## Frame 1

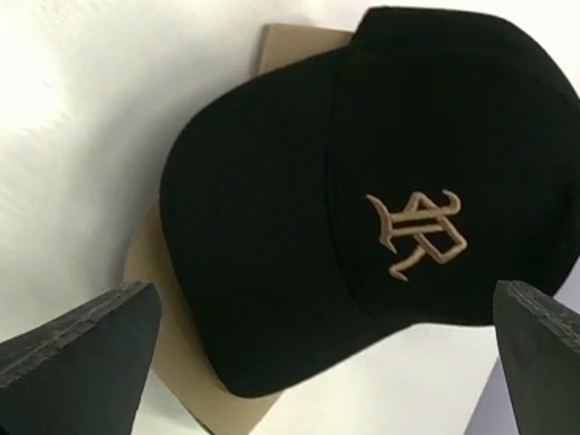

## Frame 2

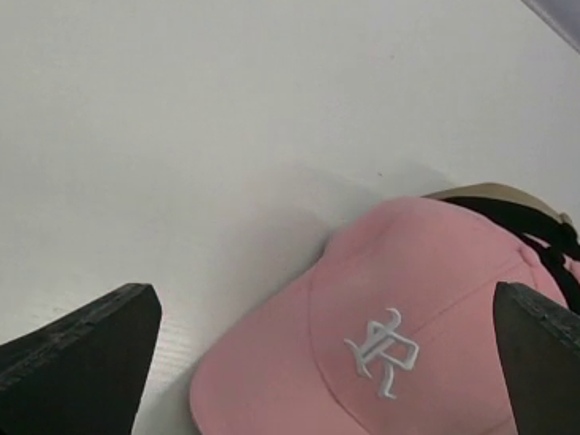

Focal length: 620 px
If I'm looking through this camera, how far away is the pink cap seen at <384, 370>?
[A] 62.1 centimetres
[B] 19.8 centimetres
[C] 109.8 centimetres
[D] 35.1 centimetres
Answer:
[D]
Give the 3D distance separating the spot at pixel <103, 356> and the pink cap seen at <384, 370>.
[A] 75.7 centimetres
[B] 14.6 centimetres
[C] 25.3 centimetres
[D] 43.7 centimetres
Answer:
[C]
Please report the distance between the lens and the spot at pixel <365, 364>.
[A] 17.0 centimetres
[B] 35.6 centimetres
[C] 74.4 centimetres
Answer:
[B]
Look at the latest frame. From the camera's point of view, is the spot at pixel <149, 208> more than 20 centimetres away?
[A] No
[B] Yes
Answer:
[B]
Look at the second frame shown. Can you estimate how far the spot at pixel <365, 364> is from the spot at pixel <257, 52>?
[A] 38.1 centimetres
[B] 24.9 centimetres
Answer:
[B]
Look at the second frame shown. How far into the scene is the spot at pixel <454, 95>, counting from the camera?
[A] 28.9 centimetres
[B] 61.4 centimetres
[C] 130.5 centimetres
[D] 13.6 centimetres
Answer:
[B]
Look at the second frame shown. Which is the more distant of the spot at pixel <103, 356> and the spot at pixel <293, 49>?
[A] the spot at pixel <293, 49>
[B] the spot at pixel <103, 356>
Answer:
[A]
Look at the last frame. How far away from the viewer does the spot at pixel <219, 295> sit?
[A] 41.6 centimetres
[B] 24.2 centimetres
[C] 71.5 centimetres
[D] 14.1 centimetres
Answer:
[A]
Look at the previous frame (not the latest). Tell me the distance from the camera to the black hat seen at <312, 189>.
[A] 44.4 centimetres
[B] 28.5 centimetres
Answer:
[B]
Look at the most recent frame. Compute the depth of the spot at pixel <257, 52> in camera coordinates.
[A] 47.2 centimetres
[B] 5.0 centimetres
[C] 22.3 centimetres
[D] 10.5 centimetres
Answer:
[A]
